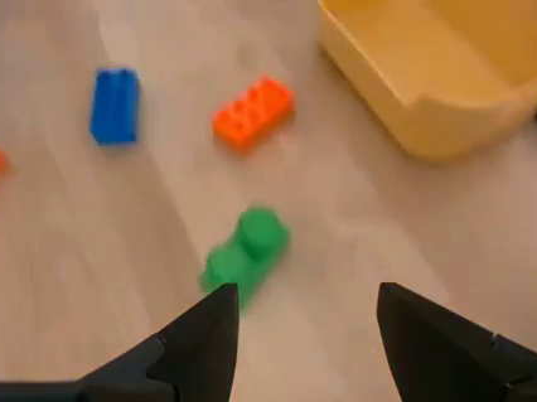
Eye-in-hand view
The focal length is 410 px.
Sweeping the blue block at pixel <114, 115> farther from the green block at pixel <240, 262>: fingers go on which side of the blue block at pixel <114, 115>, right or left, in the camera view?
=> right
Dragging a cursor across the photo from the right edge to the left edge, which would it pass first, the blue block at pixel <114, 115> or the green block at pixel <240, 262>?
=> the green block
Sorting by position in the frame with the highest in the image listed first, which of the green block at pixel <240, 262> or the blue block at pixel <114, 115> comes first?
=> the blue block
